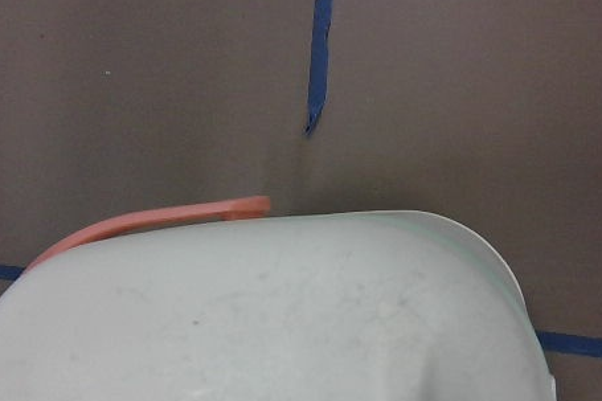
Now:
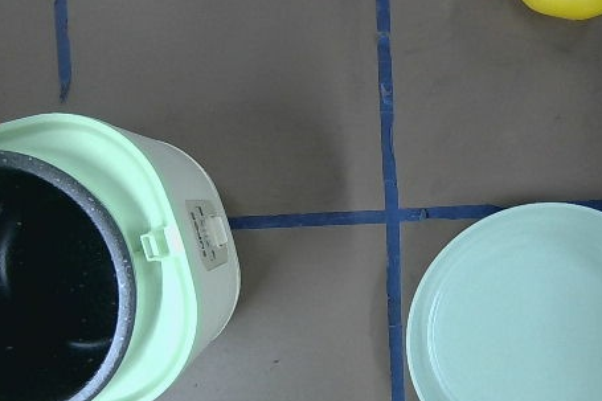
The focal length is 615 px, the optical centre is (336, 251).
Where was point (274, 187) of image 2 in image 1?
[600, 297]
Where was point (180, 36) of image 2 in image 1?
[491, 59]
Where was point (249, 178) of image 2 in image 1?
[562, 278]
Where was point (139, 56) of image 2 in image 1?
[425, 82]
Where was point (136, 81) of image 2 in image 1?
[415, 118]
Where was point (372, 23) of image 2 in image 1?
out of view
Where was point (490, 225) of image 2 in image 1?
out of view
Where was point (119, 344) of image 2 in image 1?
out of view
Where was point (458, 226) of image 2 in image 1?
out of view
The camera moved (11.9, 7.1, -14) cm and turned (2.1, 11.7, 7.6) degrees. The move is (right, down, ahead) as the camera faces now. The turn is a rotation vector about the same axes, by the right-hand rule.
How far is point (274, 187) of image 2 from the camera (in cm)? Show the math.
In image 1: (600, 297)
Lens distortion: small
Corrected for the turn = (600, 297) rotated by (-2.1, -11.7, -7.6) degrees = (467, 291)
Parallax in x = 467 - 274 = 193 px
Pixels from centre = 467 - 336 = 131 px
Depth = (focal length × move right - pixels from centre × move ahead) / parallax = (615 × 11.9 - 131 × (-14)) / 193 = (7318.5 - (-1834)) / 193 = 9152.5 / 193 = 47.4 cm
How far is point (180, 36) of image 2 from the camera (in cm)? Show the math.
In image 1: (491, 59)
Lens distortion: small
Corrected for the turn = (491, 59) rotated by (-2.1, -11.7, -7.6) degrees = (338, 78)
Parallax in x = 338 - 180 = 158 px
Pixels from centre = 338 - 336 = 2 px
Depth = (focal length × move right - pixels from centre × move ahead) / parallax = (615 × 11.9 - 2 × (-14)) / 158 = (7318.5 - (-28)) / 158 = 7346.5 / 158 = 46.5 cm
